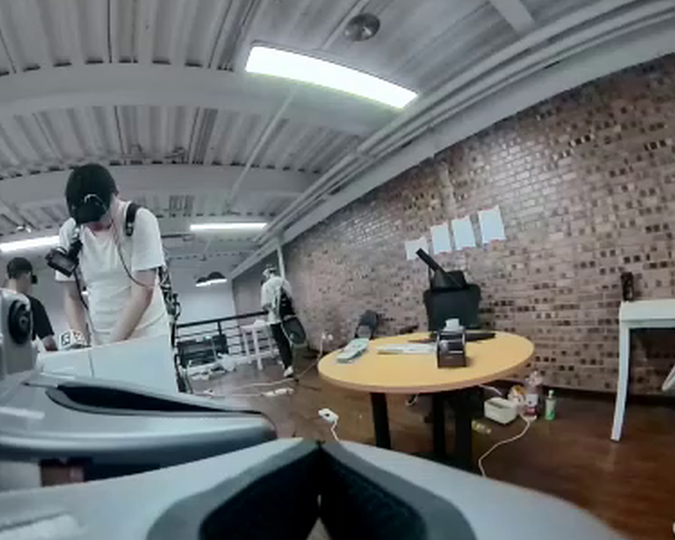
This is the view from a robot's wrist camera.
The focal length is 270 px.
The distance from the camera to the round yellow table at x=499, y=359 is 0.90 m.
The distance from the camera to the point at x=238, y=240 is 5.66 m.
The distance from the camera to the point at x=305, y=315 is 5.31 m.
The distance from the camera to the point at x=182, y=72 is 1.72 m.
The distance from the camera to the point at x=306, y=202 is 4.19 m.
